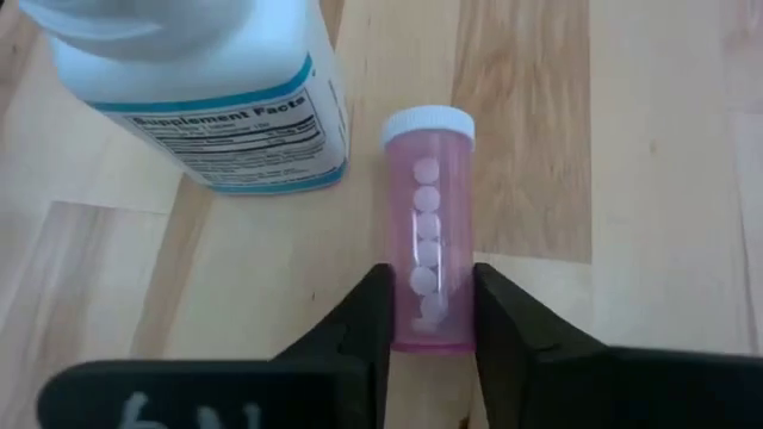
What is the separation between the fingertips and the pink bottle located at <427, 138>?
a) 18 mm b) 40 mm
b) 40 mm

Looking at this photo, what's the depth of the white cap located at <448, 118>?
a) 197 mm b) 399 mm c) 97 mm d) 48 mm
c) 97 mm

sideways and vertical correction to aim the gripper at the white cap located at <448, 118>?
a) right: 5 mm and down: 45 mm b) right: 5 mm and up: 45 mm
b) right: 5 mm and up: 45 mm

